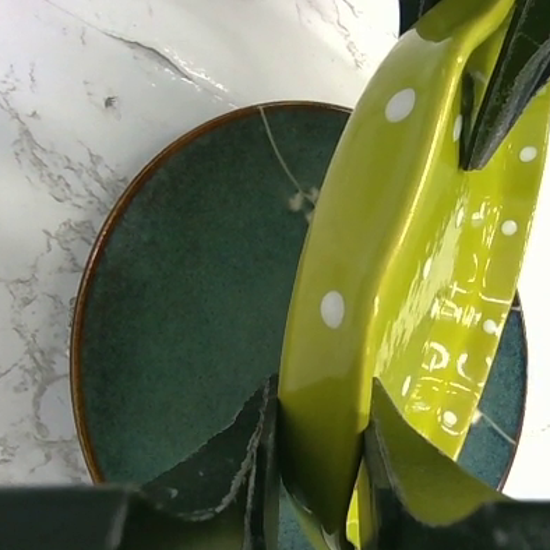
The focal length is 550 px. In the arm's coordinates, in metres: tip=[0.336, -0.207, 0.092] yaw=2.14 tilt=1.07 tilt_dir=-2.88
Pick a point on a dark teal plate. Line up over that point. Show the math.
Dark teal plate: at (182, 307)
Spot straight below the gripper: (231, 388)
Error right in the picture ~ -0.021 m
Error up in the picture ~ 0.030 m
Picture right, in the arm's axes = (cos(yaw), sin(yaw)) = (cos(2.14), sin(2.14)) = (-0.539, 0.842)
Picture up, in the arm's axes = (-sin(yaw), cos(yaw)) = (-0.842, -0.539)
Move = error right * picture right + error up * picture up = -0.021 * (-0.539, 0.842) + 0.030 * (-0.842, -0.539) = (-0.014, -0.034) m
Goal = tip + move = (0.336, -0.207) + (-0.014, -0.034) = (0.322, -0.241) m
Length of the move = sqrt((-0.014)**2 + (-0.034)**2) = 0.037 m
Lined up already (within 0.02 m)? 0.037 >= 0.02, so no
